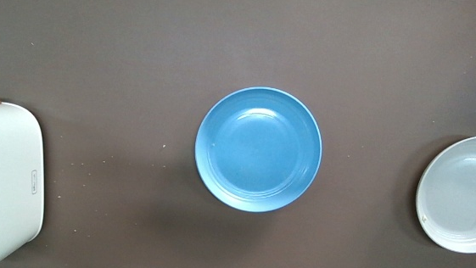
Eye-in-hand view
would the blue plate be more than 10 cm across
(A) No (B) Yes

(B) Yes

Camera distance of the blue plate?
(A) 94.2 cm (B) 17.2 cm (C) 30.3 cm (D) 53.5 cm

(D) 53.5 cm

